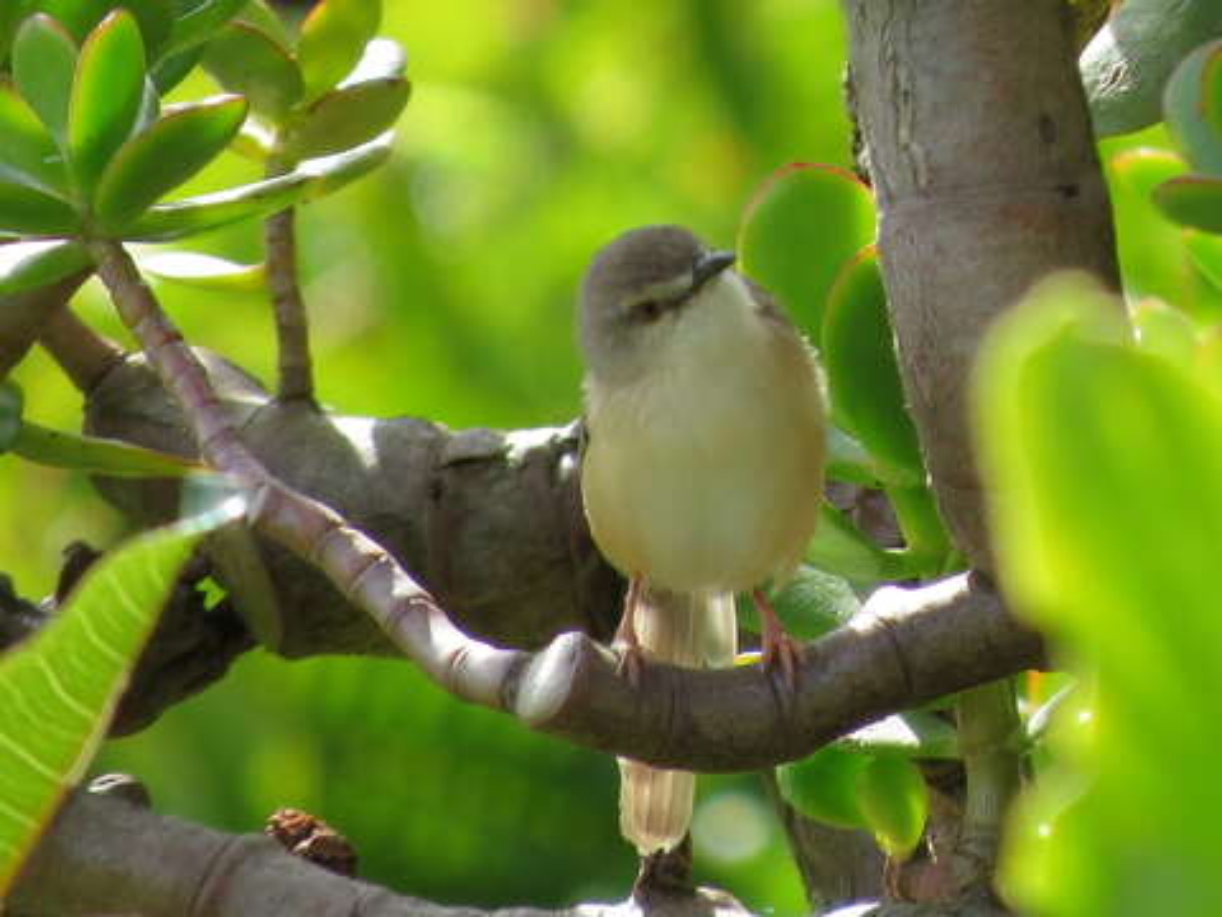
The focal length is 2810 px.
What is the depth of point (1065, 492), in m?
0.24
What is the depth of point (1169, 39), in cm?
39.8
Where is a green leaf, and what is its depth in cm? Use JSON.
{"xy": [258, 197], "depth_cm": 41.2}
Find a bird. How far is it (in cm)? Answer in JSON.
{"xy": [691, 469], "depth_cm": 53.1}
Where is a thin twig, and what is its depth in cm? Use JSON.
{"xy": [288, 306], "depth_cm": 49.4}
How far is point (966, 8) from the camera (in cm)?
36.5
